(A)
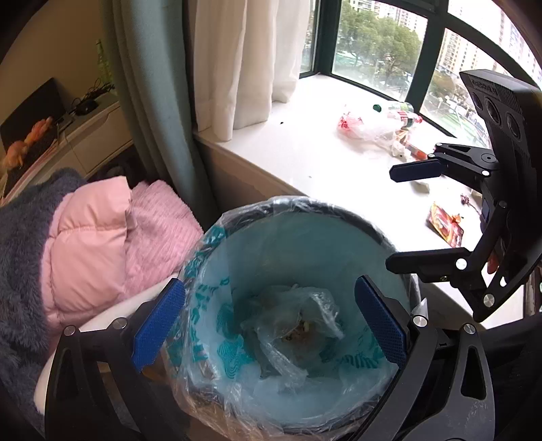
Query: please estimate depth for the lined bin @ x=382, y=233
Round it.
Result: I'd estimate 21 centimeters.
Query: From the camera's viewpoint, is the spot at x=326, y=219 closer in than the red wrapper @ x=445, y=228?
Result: yes
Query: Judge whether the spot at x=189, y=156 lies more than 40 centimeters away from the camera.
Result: yes
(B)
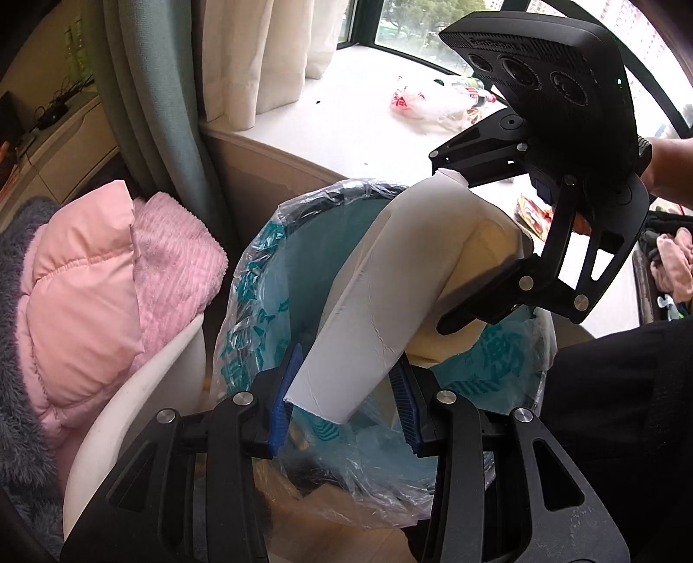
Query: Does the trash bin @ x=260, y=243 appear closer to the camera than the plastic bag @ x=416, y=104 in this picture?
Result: yes
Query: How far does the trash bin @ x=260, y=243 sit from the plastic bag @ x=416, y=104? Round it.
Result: Roughly 46 centimeters.
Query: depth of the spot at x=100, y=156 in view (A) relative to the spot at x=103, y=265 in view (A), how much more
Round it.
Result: Estimated 25 centimeters.
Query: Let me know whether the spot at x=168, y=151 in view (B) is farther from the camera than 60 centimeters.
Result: no
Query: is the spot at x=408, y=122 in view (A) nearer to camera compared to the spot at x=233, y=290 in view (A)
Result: no
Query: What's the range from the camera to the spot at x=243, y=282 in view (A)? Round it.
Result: Looks like 31 centimeters.
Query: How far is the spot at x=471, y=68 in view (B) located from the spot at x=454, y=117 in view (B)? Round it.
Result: ~52 centimeters
